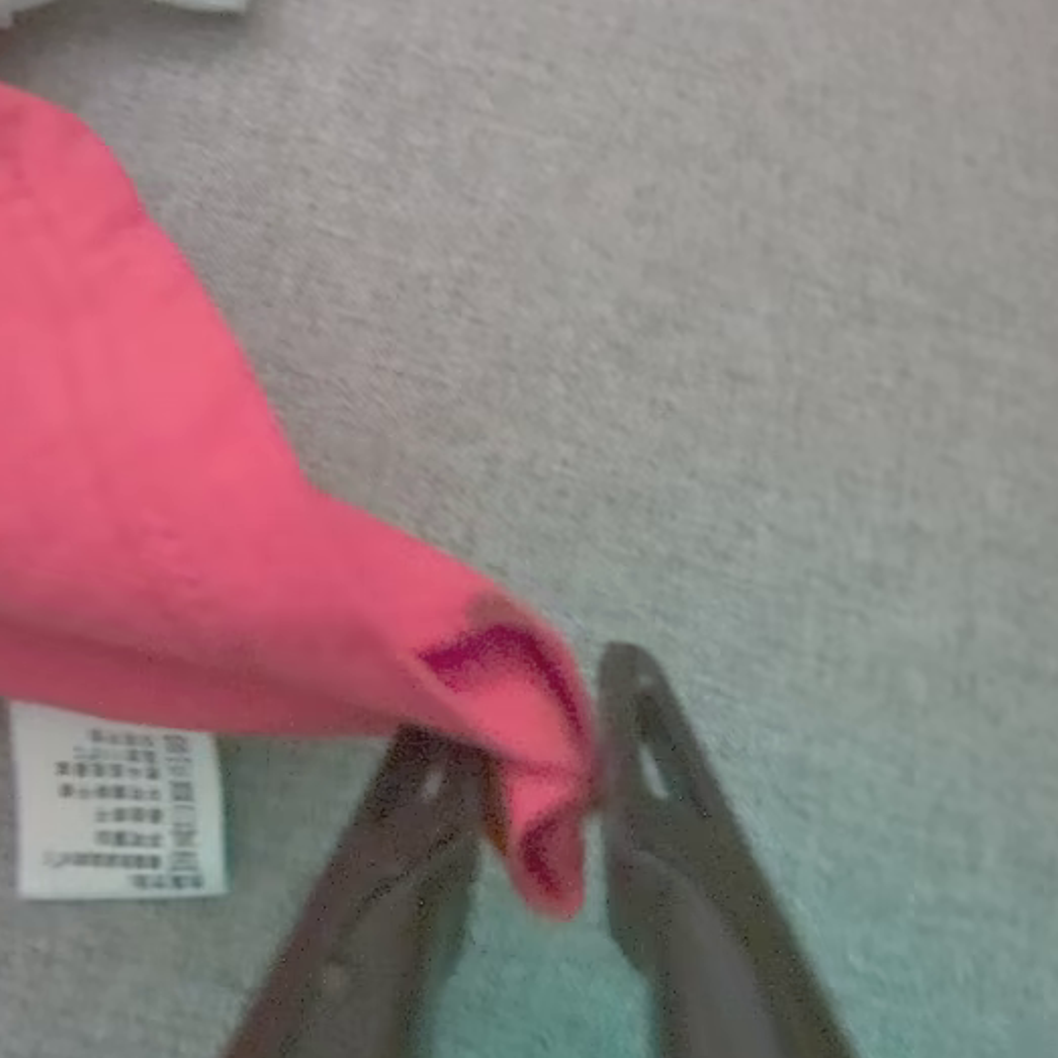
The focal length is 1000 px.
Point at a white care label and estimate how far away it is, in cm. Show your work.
Location: (120, 798)
Edges: (15, 802), (223, 802)
Apparent size = 223 − 15 = 208 px
True size ≈ 2.6 cm
Depth = focal length × true size / apparent size = 1000 × 2.6 / 208 = 12.5 cm
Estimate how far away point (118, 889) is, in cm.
12.4
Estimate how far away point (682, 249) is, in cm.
17.0
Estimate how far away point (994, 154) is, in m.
0.19
